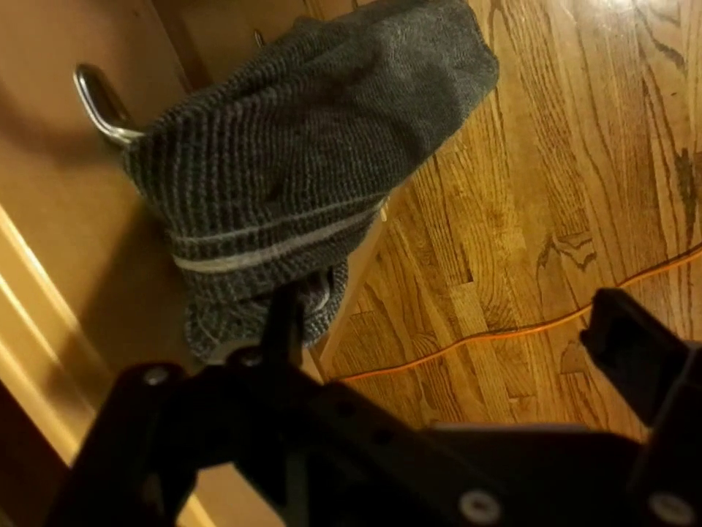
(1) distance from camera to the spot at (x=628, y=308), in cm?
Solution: 14.2 cm
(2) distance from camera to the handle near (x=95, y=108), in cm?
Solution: 18.3 cm
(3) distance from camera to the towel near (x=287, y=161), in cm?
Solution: 21.3 cm
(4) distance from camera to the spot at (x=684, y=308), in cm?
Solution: 101.1 cm
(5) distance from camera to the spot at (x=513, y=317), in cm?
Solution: 111.2 cm
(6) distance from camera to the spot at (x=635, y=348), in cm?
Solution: 13.7 cm
